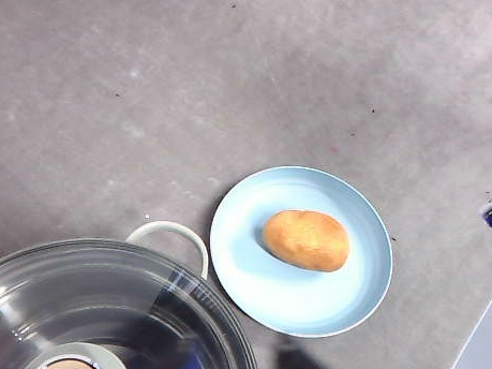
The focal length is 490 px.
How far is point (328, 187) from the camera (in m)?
0.565
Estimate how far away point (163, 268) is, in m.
0.372
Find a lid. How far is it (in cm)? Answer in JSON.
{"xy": [50, 333], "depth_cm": 37.1}
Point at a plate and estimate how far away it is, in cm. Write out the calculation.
Pixel: (296, 300)
Endpoints: (211, 251), (390, 251)
Apparent size = 390 - 211 = 179 px
Actual size ≈ 19.6 cm
Depth = focal length × actual size / apparent size = 490 × 19.6 / 179 = 53.7 cm
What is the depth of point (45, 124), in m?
0.555
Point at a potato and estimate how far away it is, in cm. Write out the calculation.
Pixel: (308, 239)
Endpoints: (263, 237), (349, 243)
Apparent size = √((349 - 263)² + (243 - 237)²) = 86 px
Actual size ≈ 8.7 cm
Depth = focal length × actual size / apparent size = 490 × 8.7 / 86 = 49.6 cm
